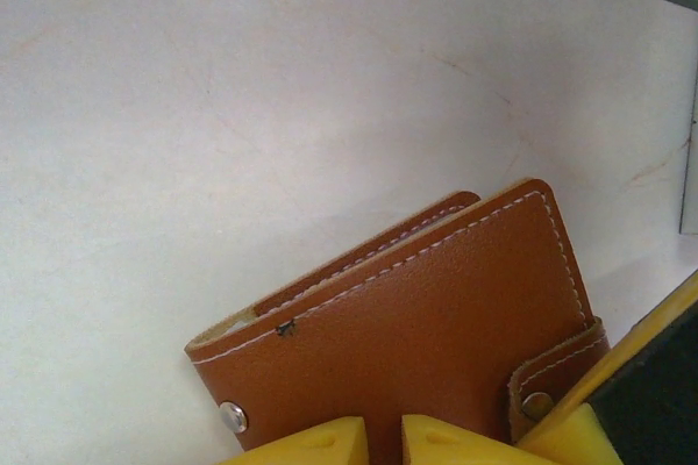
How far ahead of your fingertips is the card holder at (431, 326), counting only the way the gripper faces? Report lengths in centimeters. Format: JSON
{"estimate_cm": 0.8}
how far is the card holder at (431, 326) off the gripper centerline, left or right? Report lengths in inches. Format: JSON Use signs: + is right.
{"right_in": 0.4}
